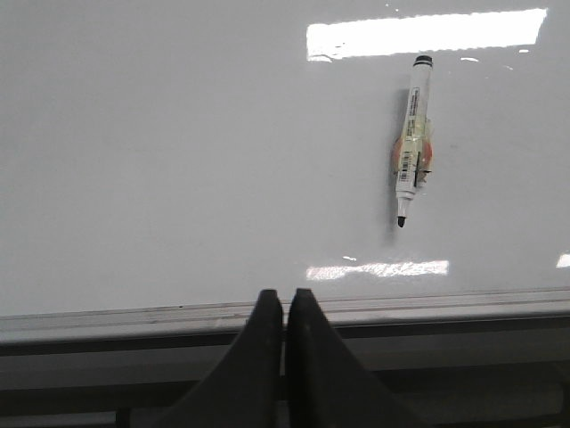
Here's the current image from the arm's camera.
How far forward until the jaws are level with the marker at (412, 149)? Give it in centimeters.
About 22.7cm
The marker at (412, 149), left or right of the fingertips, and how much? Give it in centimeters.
10.0cm to the right
